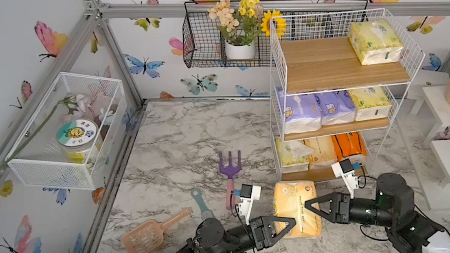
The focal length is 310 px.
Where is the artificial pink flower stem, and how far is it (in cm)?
(77, 105), 76.5 cm
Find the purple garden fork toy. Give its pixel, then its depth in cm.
(230, 170), 102.6 cm
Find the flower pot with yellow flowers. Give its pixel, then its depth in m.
(238, 25), 0.867 m
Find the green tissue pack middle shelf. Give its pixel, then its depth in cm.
(375, 103), 80.2 cm
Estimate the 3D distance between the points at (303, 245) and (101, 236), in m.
0.588
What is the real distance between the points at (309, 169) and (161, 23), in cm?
68.4
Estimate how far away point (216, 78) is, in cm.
120.2
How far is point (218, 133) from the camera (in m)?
1.138
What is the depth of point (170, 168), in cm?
103.8
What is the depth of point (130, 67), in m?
1.137
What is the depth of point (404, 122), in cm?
115.3
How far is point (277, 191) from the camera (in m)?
0.713
